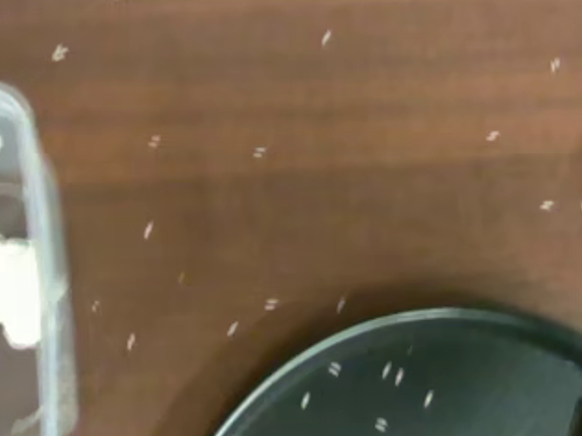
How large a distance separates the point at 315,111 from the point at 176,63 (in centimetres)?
9.9

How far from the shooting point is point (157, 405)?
1.161 ft

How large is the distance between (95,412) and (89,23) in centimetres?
25.5

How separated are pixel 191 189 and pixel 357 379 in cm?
15.8

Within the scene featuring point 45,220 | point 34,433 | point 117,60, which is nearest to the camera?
point 45,220

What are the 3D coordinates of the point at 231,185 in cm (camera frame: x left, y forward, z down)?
(3.8, 39.0, -2.1)

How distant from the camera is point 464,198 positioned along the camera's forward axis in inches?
15.93

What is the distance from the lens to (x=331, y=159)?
401 mm

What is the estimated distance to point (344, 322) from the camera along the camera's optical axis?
14.83 inches

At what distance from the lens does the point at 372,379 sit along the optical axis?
0.36 metres

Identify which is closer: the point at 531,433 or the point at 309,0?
the point at 531,433

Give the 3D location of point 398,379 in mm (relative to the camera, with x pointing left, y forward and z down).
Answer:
(-65, 367, 99)

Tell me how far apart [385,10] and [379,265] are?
185 millimetres

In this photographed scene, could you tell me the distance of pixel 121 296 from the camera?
1.202ft

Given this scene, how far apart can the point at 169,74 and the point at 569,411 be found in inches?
13.25

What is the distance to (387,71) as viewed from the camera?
1.380ft

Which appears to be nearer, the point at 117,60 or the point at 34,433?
the point at 34,433

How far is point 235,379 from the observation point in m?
0.36

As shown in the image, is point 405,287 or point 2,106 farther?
point 405,287

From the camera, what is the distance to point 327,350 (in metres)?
0.36

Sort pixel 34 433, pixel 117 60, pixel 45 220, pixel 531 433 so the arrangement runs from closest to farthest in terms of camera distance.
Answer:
pixel 45 220, pixel 34 433, pixel 531 433, pixel 117 60

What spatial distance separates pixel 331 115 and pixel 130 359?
0.20 m

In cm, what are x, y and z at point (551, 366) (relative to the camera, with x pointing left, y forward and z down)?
(-16.4, 37.8, 9.4)
